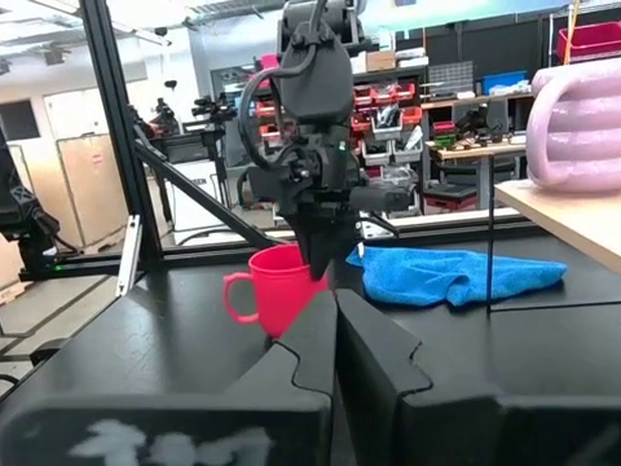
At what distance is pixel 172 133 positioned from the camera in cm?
344.6

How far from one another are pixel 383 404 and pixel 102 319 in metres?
0.637

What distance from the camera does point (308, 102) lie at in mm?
350

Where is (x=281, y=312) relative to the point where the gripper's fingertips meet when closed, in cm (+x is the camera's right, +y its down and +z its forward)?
(-3.7, 6.7, 33.6)

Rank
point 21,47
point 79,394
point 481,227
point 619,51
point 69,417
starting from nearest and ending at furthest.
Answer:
1. point 69,417
2. point 79,394
3. point 481,227
4. point 619,51
5. point 21,47

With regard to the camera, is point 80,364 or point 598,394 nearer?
point 598,394

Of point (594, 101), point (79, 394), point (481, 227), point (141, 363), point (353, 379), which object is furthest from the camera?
point (481, 227)

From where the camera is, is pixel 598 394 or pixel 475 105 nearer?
pixel 598 394

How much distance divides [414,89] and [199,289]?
1962 mm

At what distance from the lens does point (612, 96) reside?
0.339m

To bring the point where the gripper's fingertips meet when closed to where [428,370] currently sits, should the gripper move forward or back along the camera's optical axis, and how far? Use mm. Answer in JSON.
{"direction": "back", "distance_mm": 46}

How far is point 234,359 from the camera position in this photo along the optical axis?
46.3 centimetres

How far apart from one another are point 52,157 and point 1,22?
1.631 m

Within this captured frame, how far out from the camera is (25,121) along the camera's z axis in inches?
154.54

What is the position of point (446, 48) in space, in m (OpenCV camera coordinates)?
(1.179, -1.603, 3.668)

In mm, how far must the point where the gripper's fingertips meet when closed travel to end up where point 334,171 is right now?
297

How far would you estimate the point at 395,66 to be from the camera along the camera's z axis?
219.9 centimetres

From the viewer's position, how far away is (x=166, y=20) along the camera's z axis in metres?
4.230

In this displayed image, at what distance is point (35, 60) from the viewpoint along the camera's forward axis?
3.991 m

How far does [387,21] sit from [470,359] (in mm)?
3947

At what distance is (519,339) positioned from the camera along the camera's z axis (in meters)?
0.436

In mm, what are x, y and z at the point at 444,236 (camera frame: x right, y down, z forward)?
(234, 6, 745)

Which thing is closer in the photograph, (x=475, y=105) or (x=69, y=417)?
(x=69, y=417)

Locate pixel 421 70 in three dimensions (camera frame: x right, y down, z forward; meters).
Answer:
(0.583, -0.862, 2.237)

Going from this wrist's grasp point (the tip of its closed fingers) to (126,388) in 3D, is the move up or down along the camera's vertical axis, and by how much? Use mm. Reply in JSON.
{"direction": "down", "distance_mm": 146}

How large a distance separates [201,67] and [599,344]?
462.4cm

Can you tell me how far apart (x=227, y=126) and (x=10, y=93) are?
2.362 metres
